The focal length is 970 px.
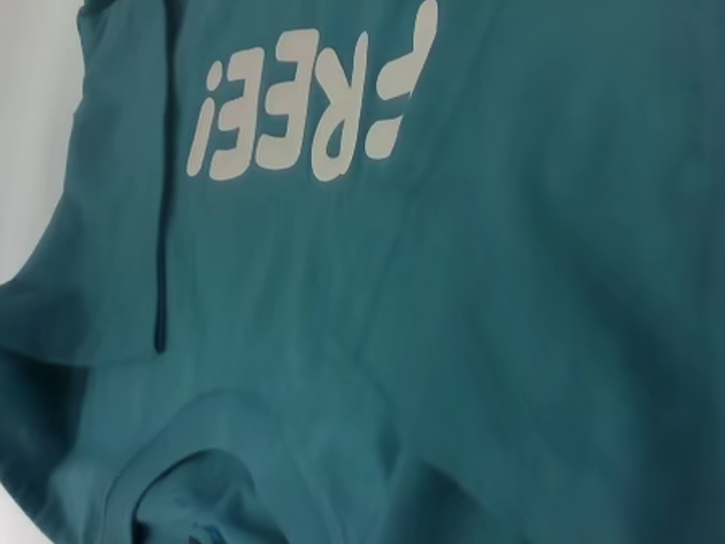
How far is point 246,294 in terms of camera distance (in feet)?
1.250

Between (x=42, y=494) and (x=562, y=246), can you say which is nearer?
(x=562, y=246)

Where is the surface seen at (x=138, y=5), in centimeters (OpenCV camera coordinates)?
(-11.1, -13.2, 49.1)

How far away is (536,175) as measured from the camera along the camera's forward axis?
0.253 meters

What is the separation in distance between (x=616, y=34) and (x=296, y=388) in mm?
163

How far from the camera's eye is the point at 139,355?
17.67 inches

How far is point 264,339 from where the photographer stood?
365 millimetres

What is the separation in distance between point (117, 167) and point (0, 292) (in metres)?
0.098

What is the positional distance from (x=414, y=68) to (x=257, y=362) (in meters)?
0.125

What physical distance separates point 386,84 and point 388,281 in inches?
2.69

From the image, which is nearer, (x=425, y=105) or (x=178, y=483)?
(x=425, y=105)

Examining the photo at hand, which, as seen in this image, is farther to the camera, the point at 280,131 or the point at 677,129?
the point at 280,131

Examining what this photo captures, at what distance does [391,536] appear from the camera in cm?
26.5

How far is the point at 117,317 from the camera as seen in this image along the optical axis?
18.63 inches

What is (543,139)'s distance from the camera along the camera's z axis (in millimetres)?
254

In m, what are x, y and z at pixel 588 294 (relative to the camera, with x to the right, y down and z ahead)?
(0.054, 0.005, 0.232)

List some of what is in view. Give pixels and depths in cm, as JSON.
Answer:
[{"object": "lettering", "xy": [302, 107], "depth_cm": 36.8}]

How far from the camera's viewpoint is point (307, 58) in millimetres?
369
